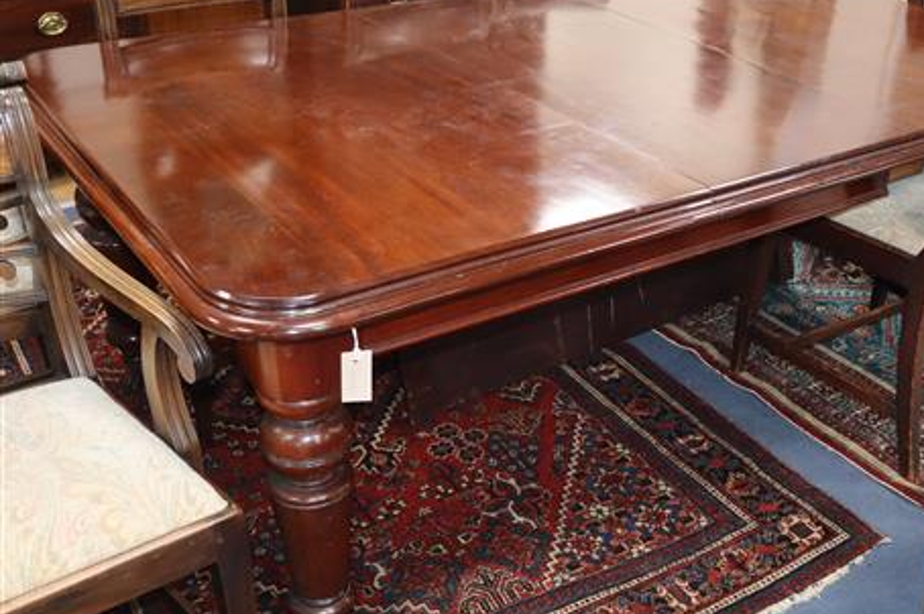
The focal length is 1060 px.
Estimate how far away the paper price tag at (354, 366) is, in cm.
138.9
